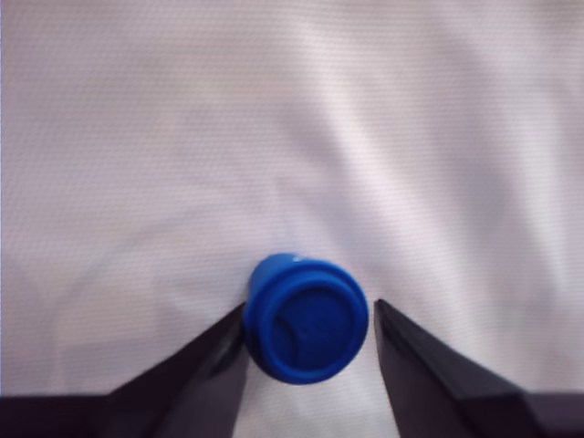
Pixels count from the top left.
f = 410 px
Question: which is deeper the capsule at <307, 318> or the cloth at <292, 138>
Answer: The cloth.

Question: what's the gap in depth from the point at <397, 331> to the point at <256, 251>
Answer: About 4.7 centimeters.

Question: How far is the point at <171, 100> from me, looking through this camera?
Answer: About 13.6 centimeters.

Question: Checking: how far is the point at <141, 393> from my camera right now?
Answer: About 8.0 centimeters.

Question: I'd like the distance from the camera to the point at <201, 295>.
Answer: About 15.1 centimeters.

